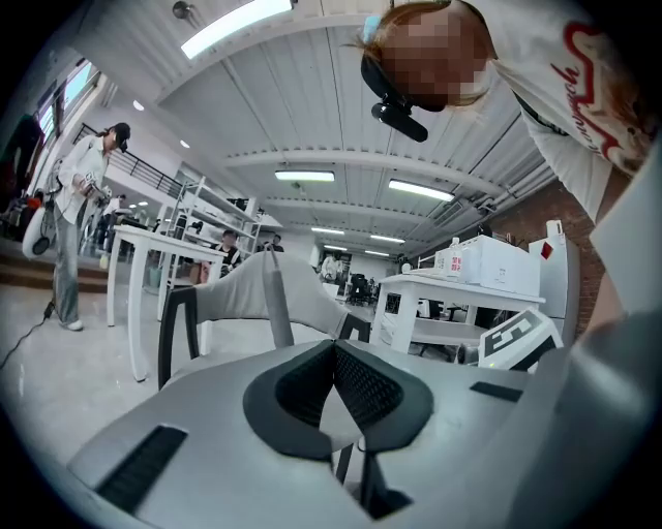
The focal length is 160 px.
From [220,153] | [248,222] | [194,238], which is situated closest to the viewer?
[194,238]

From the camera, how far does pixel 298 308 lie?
587mm

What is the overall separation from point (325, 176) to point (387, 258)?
3.730 m

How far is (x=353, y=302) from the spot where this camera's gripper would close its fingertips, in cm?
571.1

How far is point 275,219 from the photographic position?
5.173 m

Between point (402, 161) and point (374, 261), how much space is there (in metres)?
3.624

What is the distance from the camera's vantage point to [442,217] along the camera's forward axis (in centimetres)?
331.2

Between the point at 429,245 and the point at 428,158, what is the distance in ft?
10.877

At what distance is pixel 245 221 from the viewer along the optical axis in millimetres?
3840

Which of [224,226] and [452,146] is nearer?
[452,146]

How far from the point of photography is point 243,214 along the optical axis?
10.748ft

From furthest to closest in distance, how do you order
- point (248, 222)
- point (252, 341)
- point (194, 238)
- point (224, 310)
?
point (248, 222)
point (194, 238)
point (252, 341)
point (224, 310)

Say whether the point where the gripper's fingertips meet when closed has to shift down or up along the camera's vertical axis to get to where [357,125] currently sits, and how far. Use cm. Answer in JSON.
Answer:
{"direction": "up", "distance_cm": 204.9}

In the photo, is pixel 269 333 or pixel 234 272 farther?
pixel 269 333

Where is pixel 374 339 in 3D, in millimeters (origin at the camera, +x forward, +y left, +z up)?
(943, -289, -500)

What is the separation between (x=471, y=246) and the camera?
2.027 feet

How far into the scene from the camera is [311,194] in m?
4.128

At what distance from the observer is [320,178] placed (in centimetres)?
272.9

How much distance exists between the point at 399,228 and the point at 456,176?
2725 millimetres

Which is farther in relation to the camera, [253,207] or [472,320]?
[253,207]

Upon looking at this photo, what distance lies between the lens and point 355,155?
7.564 feet

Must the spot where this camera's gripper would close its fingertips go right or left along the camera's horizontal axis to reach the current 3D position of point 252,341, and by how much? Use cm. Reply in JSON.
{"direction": "left", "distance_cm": 76.4}

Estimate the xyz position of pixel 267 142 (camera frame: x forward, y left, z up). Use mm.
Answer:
(2332, 1166, 2242)

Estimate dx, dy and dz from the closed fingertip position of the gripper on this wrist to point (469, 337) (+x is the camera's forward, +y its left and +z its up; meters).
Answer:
(0.397, -0.591, -0.269)

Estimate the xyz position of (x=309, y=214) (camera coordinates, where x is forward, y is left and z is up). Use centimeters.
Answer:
(516.1, 71.5, 167.6)

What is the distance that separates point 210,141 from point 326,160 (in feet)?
8.065

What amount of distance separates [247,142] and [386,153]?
8.387 ft
